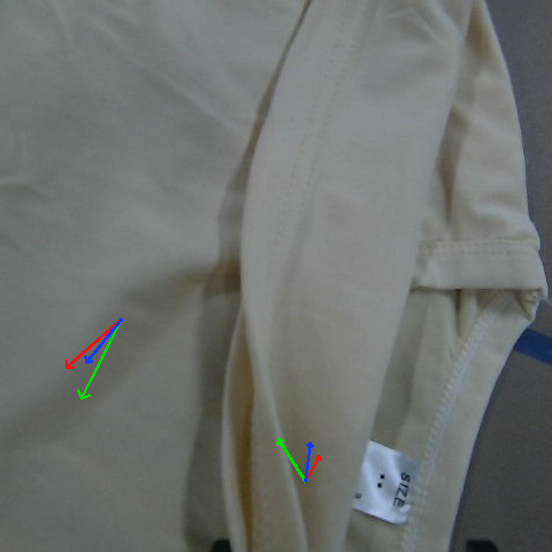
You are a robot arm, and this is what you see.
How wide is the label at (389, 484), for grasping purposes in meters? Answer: Approximately 0.017 m
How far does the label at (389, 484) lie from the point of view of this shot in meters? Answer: Approximately 0.166 m
